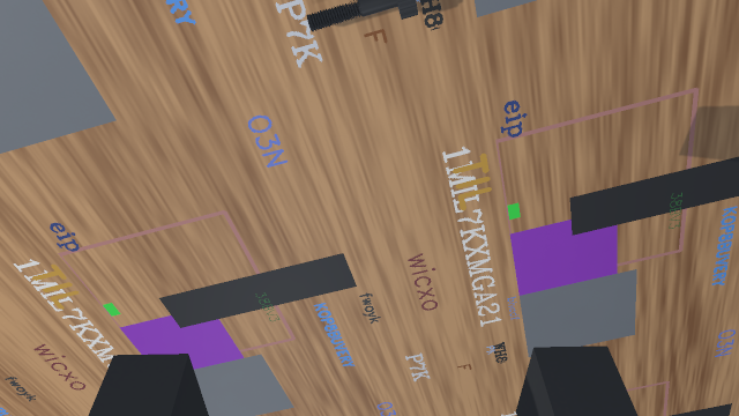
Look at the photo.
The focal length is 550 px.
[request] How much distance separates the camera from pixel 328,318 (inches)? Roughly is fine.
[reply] 11in
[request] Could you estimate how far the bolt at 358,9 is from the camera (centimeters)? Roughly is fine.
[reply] 18cm
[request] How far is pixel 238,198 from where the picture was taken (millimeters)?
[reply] 234mm
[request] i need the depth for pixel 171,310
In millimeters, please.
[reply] 271mm
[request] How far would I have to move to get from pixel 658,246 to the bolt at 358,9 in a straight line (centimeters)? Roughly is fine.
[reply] 18cm
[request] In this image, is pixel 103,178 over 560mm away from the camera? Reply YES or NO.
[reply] NO
